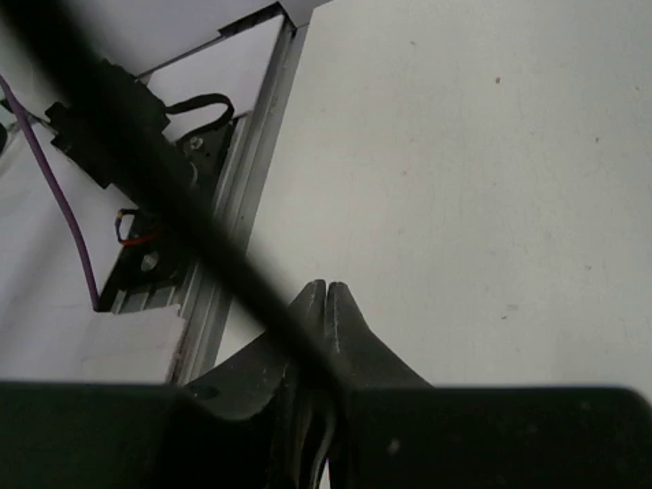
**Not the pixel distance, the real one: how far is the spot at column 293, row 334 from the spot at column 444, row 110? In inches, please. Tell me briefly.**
approx 13.8 inches

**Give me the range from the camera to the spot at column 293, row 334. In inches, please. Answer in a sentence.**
Its depth is about 4.1 inches.

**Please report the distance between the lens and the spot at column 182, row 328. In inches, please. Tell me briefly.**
Close to 16.3 inches.

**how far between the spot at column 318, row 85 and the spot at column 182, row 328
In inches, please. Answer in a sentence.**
My estimate is 10.6 inches.

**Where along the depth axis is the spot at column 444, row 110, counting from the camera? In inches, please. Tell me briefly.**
About 16.4 inches.

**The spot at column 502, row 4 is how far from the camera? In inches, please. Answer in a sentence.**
I'd estimate 18.2 inches.

